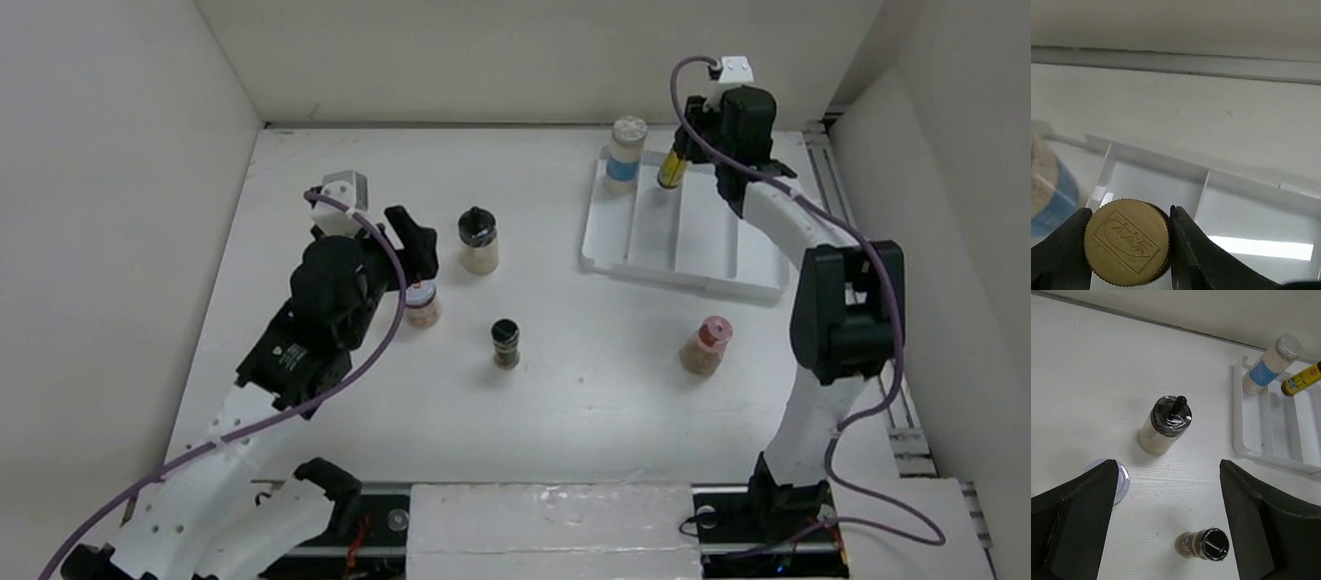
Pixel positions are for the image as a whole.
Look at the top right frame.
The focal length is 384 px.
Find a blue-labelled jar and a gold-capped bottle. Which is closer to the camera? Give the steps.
Blue-labelled jar: pixel (1043, 201), depth ~ 22.4 cm
Gold-capped bottle: pixel (1128, 245), depth ~ 12.1 cm
Depths: 12.1 < 22.4
Closer to the camera: gold-capped bottle
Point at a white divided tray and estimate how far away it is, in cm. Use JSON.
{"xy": [1259, 221], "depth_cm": 30.4}
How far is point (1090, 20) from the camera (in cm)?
35.2
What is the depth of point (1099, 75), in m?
0.364
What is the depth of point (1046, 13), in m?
0.348
